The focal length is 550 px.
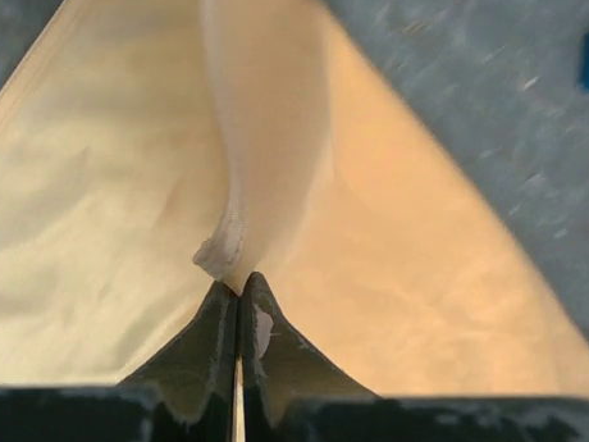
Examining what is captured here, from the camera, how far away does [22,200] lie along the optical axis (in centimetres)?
20.1

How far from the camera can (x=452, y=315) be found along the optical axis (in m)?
0.348

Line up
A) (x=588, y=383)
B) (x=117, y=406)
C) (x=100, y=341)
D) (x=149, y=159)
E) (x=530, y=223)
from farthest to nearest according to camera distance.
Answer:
(x=588, y=383)
(x=530, y=223)
(x=100, y=341)
(x=149, y=159)
(x=117, y=406)

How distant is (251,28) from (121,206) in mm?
89

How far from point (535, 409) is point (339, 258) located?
25.2 cm

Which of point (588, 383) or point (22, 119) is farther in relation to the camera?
point (588, 383)

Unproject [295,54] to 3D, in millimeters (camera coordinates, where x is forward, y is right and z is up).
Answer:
(228, 0, 69)

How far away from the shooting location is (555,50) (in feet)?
1.046

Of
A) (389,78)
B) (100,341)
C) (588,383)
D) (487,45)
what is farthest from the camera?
(588,383)

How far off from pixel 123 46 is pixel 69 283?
0.324ft

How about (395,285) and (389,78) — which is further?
(395,285)

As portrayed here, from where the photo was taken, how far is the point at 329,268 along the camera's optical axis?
285mm

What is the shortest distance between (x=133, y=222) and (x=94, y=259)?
0.023 meters

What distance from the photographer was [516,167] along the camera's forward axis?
341mm

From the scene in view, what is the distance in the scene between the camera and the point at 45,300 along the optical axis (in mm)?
221

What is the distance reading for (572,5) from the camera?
31.2 cm

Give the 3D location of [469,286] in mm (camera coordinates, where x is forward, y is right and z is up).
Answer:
(348, 105, -40)

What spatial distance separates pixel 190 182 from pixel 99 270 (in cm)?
5.4

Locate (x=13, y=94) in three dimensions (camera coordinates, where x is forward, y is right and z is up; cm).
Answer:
(18.5, -9.9, 4.5)

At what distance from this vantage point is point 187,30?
0.674ft

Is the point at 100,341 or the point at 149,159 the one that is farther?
the point at 100,341

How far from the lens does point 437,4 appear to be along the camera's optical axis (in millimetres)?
265

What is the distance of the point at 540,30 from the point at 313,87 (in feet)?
0.489
